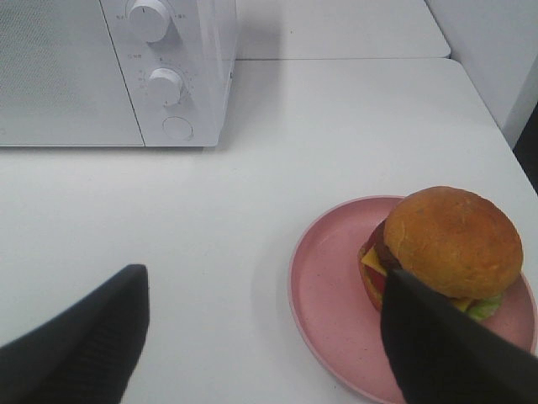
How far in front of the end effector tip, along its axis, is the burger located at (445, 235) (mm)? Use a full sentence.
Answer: Measured along the approach axis, the fingertips are short of the burger located at (445, 235) by 179 mm.
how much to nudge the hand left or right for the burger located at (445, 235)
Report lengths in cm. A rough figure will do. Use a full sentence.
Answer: To be in line with the burger located at (445, 235), the fingertips should slide 14 cm to the right.
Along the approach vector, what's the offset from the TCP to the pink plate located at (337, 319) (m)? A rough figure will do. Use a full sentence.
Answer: Moving straight along its axis, the tool tip reaches the level of the pink plate located at (337, 319) after 0.20 m.
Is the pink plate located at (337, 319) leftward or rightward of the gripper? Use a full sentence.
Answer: Aligning the TCP with the pink plate located at (337, 319) requires a shift to the right.
